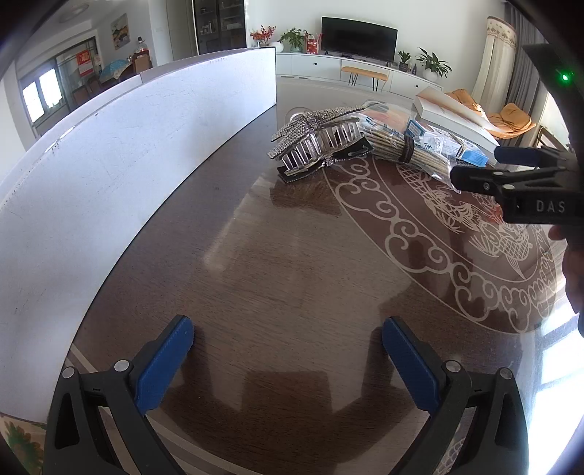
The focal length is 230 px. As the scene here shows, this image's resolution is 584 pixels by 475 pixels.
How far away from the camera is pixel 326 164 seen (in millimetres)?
190

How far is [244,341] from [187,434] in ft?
0.208

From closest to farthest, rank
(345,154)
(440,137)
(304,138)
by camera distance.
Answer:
(304,138) < (345,154) < (440,137)

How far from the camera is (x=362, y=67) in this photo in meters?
1.807

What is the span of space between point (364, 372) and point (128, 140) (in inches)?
7.97

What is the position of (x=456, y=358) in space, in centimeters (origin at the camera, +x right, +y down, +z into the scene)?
(10.5, 6.4, 9.7)

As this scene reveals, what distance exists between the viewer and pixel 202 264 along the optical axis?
137 millimetres

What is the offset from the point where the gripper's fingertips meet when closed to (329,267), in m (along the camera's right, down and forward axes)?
(0.027, -0.026, 0.006)

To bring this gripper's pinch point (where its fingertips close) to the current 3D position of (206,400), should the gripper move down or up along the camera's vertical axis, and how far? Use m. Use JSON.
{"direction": "down", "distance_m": 0.040}

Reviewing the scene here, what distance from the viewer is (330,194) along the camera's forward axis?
0.174 m

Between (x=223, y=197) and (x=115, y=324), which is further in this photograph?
(x=223, y=197)

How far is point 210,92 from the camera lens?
0.166 meters

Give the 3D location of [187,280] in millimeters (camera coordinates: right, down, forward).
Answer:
(-62, 17, 131)

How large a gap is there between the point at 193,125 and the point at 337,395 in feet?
0.753

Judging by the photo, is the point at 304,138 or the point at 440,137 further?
the point at 440,137

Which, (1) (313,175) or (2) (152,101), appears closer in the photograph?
(2) (152,101)

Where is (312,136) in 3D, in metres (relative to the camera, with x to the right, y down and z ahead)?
(0.021, -0.094, 0.163)

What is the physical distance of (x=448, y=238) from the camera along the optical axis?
0.489 feet

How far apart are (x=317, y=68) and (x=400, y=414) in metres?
3.057

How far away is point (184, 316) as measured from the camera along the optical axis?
10.3 cm

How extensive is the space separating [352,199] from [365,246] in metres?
0.046

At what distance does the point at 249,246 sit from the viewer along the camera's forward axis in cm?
14.5

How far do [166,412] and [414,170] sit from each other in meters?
0.290

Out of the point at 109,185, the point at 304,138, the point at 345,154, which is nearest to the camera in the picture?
the point at 109,185

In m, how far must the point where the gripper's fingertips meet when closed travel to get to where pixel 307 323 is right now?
0.019

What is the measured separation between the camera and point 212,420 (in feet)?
0.280

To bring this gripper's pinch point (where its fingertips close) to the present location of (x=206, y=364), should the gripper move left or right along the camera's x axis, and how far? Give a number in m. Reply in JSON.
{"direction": "left", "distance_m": 0.042}
